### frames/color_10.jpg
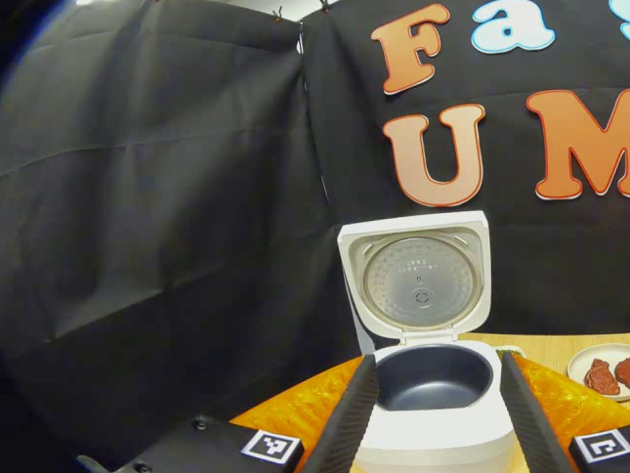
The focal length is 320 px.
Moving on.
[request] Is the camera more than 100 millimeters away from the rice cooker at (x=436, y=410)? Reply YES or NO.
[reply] YES
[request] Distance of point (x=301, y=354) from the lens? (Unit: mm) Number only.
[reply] 989
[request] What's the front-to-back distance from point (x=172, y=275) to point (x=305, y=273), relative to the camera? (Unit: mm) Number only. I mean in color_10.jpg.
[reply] 312
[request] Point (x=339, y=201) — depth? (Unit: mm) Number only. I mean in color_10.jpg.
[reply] 1137
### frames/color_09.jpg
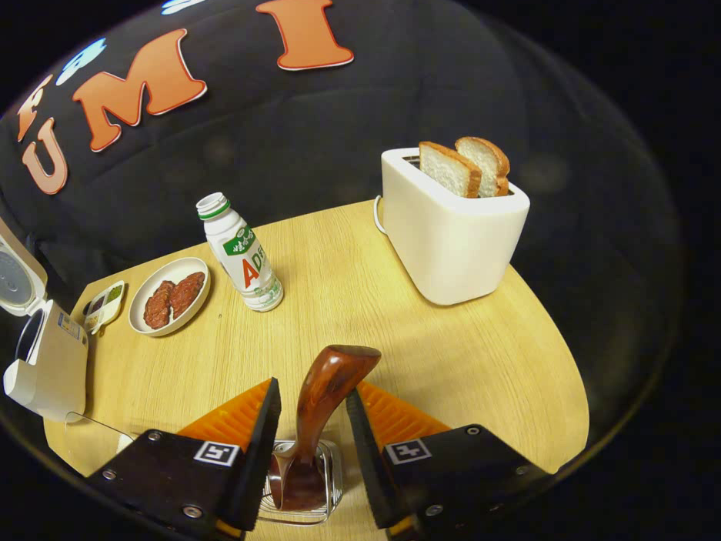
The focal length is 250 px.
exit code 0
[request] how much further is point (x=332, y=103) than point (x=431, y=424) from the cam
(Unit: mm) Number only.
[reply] 331
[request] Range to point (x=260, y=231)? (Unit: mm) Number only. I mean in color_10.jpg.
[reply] 944
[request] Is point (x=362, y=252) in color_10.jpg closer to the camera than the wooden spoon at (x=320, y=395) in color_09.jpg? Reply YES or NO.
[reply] NO
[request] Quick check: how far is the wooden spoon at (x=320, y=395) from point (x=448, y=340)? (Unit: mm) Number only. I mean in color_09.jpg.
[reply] 209
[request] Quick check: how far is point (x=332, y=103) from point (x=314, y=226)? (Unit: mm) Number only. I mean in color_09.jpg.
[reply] 323
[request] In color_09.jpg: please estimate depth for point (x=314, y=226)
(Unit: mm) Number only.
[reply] 492
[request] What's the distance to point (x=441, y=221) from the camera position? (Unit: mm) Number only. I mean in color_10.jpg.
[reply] 428
